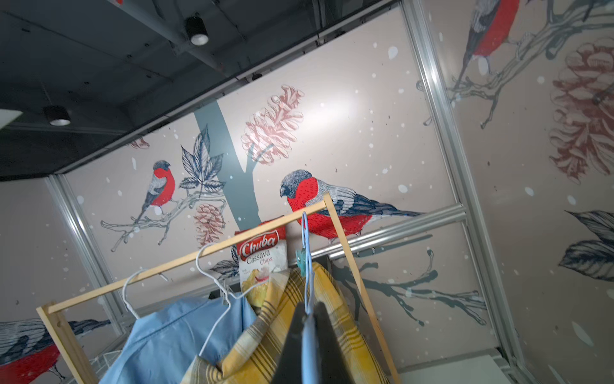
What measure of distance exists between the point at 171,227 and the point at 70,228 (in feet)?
1.104

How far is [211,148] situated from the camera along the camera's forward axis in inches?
27.22

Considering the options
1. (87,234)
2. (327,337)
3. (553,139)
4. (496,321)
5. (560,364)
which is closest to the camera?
(327,337)

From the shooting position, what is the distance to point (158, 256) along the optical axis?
2.530ft

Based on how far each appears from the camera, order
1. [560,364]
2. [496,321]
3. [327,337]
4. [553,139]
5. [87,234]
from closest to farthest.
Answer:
[327,337] → [553,139] → [560,364] → [496,321] → [87,234]

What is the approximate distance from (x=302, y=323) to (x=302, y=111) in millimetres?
613

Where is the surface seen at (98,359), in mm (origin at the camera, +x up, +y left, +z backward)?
(-497, 662, -677)

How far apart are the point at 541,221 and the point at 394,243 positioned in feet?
1.116

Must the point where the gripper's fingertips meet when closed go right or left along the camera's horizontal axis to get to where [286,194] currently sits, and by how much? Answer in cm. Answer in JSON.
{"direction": "left", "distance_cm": 6.9}

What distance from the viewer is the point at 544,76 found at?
0.296m

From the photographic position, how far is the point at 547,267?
1.330 feet

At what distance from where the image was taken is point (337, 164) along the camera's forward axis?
0.649 metres

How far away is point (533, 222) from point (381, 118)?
0.384 metres

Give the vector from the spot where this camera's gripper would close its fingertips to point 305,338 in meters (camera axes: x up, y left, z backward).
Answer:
(0.003, 0.002, 0.022)

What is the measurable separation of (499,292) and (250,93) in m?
0.880

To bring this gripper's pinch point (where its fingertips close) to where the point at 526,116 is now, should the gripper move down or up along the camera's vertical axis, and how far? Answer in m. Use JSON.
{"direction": "up", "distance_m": 0.159}

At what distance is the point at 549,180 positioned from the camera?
0.340m

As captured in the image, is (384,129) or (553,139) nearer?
(553,139)

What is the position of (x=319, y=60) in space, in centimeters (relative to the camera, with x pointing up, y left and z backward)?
(33.6, -3.2, -60.3)

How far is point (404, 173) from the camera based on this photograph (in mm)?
624

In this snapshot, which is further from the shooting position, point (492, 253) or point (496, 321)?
point (496, 321)

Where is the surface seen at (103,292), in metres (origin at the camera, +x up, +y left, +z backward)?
(-0.183, 0.392, -0.410)

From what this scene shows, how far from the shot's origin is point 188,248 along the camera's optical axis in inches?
29.86

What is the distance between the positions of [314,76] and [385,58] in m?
0.195

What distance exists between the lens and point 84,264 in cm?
75.1

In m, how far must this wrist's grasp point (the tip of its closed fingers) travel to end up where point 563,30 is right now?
0.416
